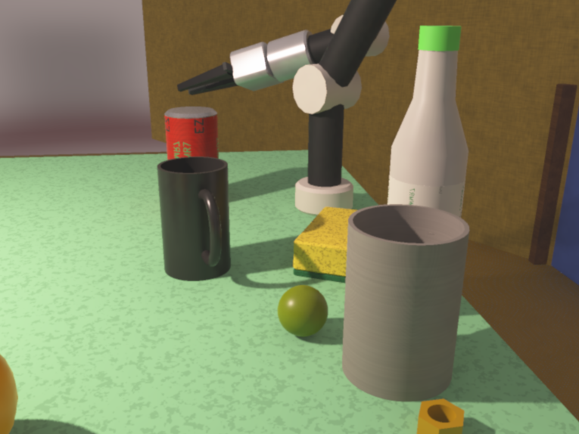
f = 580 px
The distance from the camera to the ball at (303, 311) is 43.4 cm.
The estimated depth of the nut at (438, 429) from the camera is 33.5 cm.
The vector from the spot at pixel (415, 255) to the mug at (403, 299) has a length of 3.1 cm.
